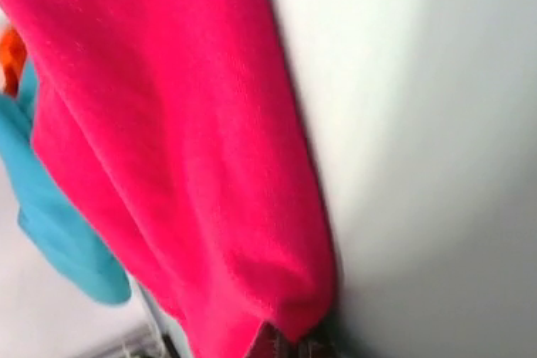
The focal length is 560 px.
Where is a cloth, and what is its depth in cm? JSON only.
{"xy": [73, 247], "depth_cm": 48.2}
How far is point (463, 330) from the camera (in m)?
0.085
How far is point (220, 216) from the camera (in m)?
0.131
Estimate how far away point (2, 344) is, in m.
0.823
